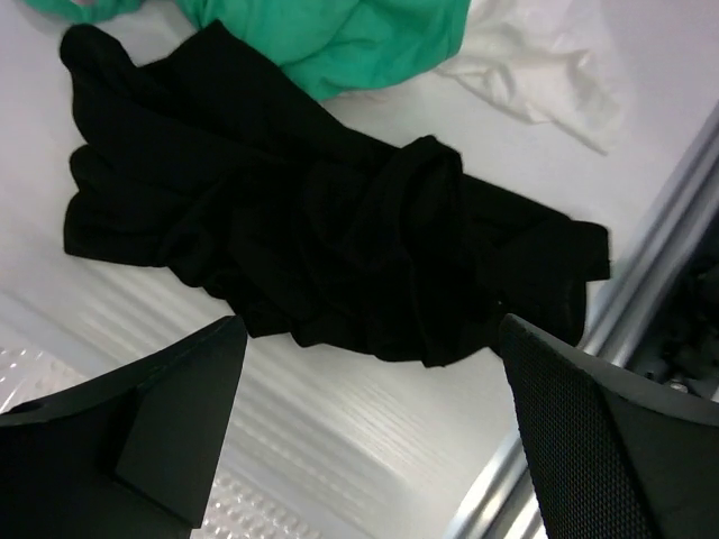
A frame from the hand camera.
How big is the gap between the gripper tips and the green garment located at (333, 45)?
(a) 45.6 centimeters
(b) 22.4 centimeters
(b) 22.4 centimeters
Would you say the white garment located at (540, 58) is left or right of the gripper?
(a) right
(b) left
(a) right
How far past the fingertips, in the pointing direction, is the white garment located at (540, 58)?
(a) 13.4 centimeters
(b) 27.1 centimeters
(b) 27.1 centimeters
